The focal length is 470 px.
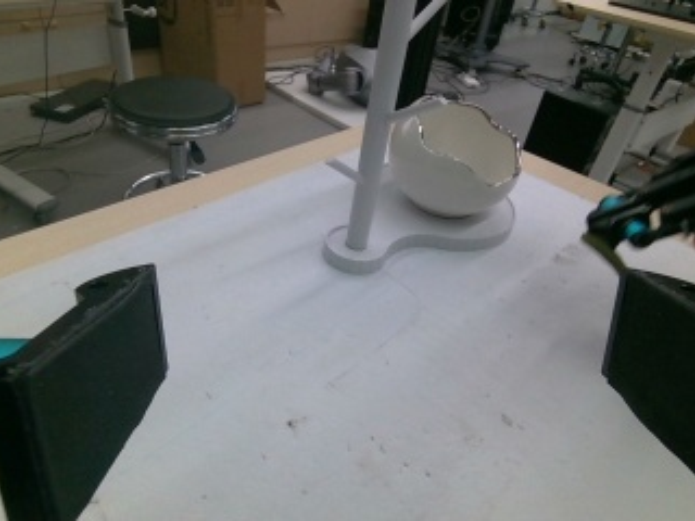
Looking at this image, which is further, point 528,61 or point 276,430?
point 528,61

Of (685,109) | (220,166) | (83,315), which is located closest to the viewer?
(83,315)

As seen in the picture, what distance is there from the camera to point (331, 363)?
0.341 metres

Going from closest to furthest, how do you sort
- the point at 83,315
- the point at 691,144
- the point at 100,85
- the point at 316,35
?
the point at 83,315, the point at 100,85, the point at 691,144, the point at 316,35

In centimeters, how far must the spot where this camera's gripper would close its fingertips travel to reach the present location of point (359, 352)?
24.8

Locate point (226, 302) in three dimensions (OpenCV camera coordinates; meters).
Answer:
(-0.097, 0.034, 0.375)

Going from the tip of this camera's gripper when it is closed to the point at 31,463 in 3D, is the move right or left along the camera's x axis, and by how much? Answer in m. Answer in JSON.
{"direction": "left", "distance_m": 0.043}

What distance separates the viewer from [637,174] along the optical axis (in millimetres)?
2367

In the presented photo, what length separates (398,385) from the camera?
13.17 inches

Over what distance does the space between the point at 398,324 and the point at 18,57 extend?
191.8 cm

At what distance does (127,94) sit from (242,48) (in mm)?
1227

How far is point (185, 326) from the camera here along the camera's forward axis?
35.1cm

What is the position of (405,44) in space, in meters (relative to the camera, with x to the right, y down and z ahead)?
(0.040, -0.151, 0.329)

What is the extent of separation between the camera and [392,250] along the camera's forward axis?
1.481 ft

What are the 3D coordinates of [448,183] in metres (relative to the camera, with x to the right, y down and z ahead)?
(0.094, -0.072, 0.444)

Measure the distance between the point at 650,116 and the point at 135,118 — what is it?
2063 millimetres

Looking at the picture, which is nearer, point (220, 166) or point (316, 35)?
point (220, 166)

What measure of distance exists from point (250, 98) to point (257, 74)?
0.122m

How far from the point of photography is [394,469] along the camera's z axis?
284mm

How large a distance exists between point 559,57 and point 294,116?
8.963ft

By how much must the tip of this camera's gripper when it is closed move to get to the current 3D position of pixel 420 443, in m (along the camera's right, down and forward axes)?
(0.039, 0.109, 0.186)

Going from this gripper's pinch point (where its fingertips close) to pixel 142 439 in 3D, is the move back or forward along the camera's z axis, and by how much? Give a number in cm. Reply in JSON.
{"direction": "forward", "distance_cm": 16.3}

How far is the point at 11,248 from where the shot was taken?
40.4 centimetres

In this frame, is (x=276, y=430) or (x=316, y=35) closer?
(x=276, y=430)

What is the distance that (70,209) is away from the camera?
1483mm

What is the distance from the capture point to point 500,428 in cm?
31.7

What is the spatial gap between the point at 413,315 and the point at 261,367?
0.134 meters
